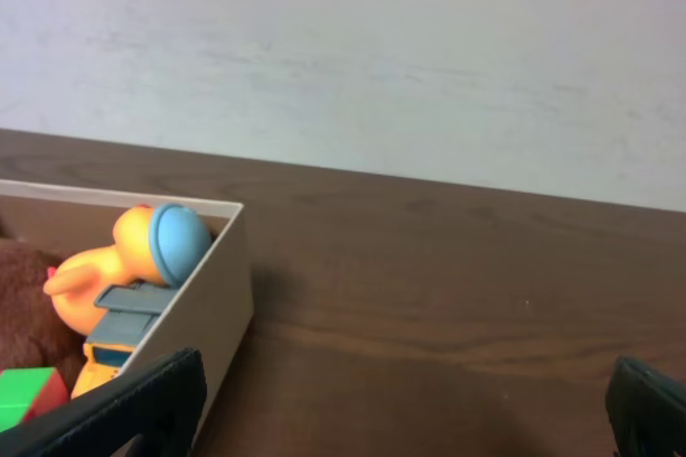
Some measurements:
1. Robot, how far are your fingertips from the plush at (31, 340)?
About 24.6 centimeters
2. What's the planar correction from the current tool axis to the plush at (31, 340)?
20.4 centimeters to the left / 7.9 centimeters down
